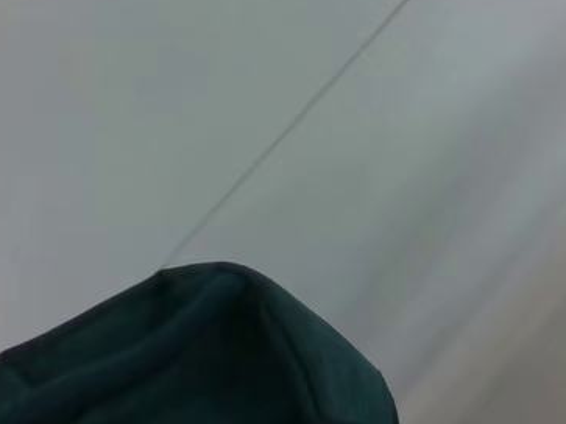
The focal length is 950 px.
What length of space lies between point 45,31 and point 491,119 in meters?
0.56

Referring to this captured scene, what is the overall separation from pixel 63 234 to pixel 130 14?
0.16 meters

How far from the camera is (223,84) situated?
0.62m

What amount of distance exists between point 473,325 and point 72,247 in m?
0.84

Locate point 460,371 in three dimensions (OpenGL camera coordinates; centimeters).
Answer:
(26.2, -23.6, -144.1)

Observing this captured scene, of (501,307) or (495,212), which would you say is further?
(501,307)

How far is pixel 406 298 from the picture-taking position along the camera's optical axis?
1.09 metres

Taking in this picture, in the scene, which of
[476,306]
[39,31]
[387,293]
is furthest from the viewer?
[476,306]

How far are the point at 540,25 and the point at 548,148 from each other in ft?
0.82

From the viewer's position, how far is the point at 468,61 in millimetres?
832

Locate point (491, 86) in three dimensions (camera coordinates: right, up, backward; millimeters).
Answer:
(196, 118, -897)

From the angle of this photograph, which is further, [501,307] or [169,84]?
[501,307]

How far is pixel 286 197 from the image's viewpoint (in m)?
0.76

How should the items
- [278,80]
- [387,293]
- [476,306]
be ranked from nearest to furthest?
[278,80] → [387,293] → [476,306]

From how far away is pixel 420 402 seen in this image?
138.6cm

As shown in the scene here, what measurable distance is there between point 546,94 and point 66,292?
1.914 feet

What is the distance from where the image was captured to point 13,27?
0.47 metres

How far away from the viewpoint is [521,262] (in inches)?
51.90

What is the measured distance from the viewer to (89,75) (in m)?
0.53

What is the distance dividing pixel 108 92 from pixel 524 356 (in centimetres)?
126.1

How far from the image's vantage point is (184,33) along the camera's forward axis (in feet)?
1.84

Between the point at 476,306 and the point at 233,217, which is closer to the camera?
the point at 233,217

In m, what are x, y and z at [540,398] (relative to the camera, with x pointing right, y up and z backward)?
(0.431, -0.312, -1.646)
